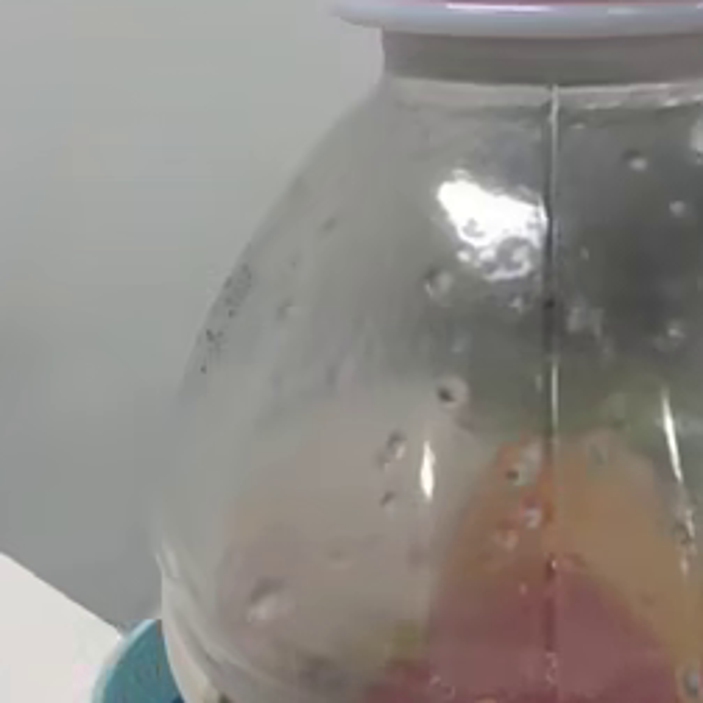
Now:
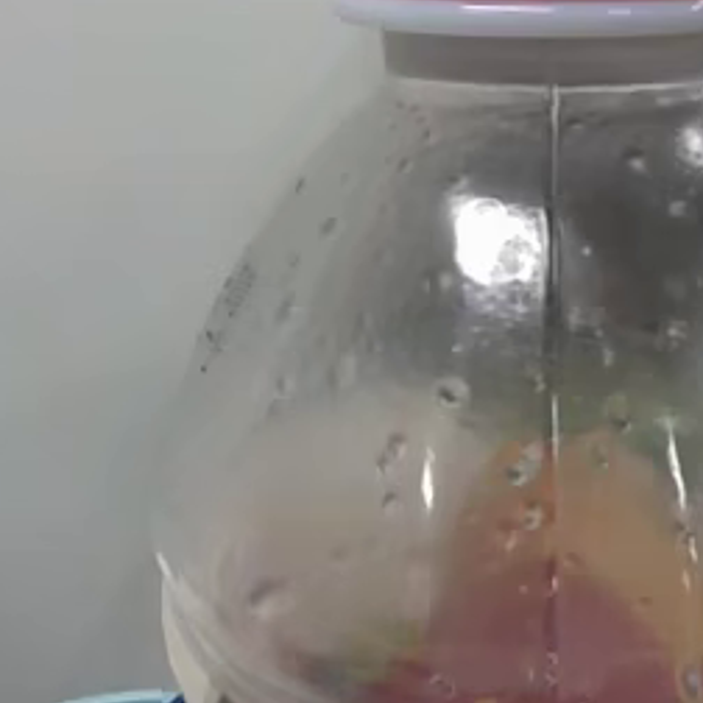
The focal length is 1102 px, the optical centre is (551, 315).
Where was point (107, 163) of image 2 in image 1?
[182, 209]
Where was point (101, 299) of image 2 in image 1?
[178, 330]
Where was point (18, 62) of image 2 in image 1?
[108, 124]
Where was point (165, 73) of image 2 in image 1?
[231, 129]
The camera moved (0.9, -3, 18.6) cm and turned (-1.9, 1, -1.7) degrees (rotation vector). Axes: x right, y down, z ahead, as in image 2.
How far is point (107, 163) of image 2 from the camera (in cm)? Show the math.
In image 1: (182, 209)
Lens distortion: small
With the camera's turn undone = (182, 209) rotated by (1.9, -1, 1.7) degrees = (163, 160)
Parallax in x = 163 - 107 = 56 px
Pixels from centre = 163 - 551 = -388 px
Depth = (focal length * move right - pixels from centre * move ahead) / parallax = (1102 * 0.9 - (-388) * 18.6) / 56 = (991.8 - (-7216.8)) / 56 = 8208.6 / 56 = 146.6 cm
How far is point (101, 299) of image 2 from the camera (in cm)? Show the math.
In image 1: (178, 330)
Lens distortion: small
With the camera's turn undone = (178, 330) rotated by (1.9, -1, 1.7) degrees = (157, 282)
Parallax in x = 157 - 101 = 56 px
Pixels from centre = 157 - 551 = -394 px
Depth = (focal length * move right - pixels from centre * move ahead) / parallax = (1102 * 0.9 - (-394) * 18.6) / 56 = (991.8 - (-7328.4)) / 56 = 8320.2 / 56 = 148.6 cm
